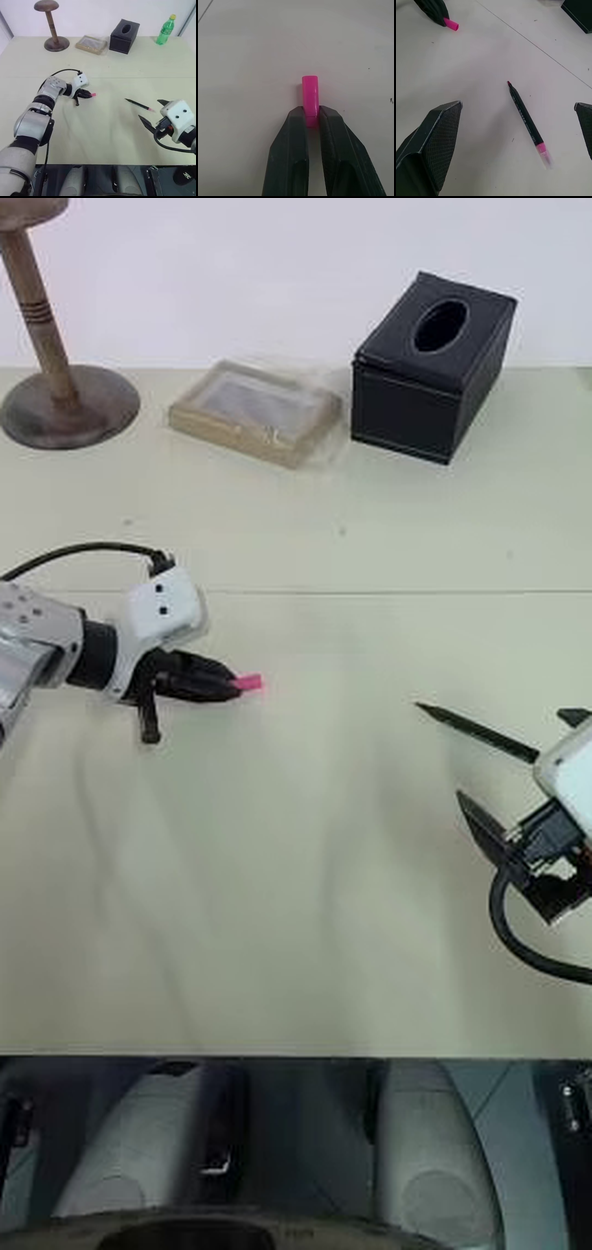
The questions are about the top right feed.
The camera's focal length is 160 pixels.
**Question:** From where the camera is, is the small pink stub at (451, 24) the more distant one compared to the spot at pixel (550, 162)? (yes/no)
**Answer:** Yes

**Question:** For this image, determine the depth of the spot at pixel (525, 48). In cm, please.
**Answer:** 32.2

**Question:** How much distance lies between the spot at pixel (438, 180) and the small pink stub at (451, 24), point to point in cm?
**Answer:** 26.8

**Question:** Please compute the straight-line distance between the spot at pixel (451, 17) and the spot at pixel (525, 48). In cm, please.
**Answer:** 15.4

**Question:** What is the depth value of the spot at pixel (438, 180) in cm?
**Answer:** 6.6

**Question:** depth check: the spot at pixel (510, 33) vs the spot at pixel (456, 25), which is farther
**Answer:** spot at pixel (510, 33)

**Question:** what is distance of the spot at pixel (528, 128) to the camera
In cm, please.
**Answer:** 20.7

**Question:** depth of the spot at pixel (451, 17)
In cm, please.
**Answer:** 30.0

